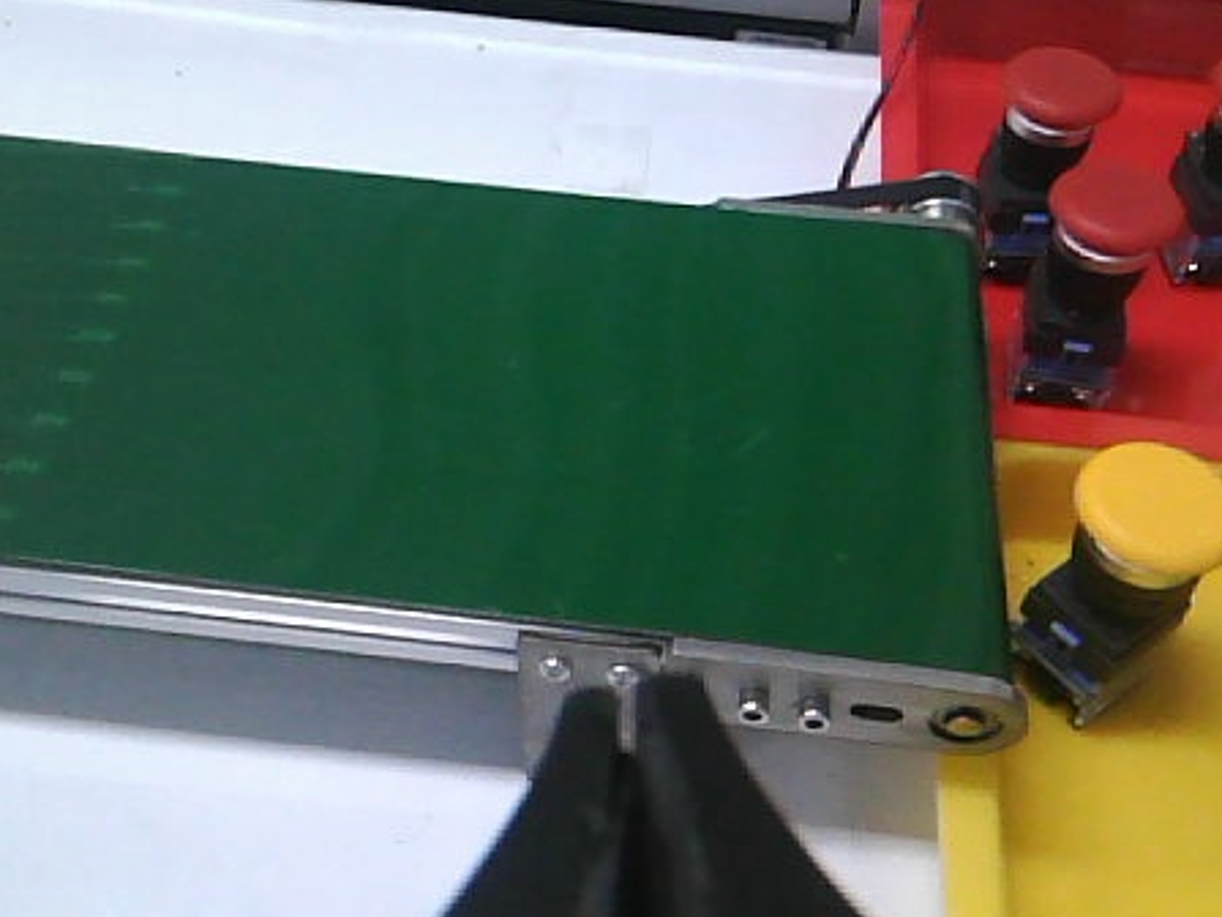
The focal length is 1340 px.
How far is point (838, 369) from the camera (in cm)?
35.2
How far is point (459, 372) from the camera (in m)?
0.348
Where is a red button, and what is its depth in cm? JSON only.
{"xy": [1062, 85], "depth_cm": 42.5}
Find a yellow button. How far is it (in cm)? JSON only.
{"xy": [1166, 519], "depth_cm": 31.2}
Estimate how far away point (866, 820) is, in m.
0.347
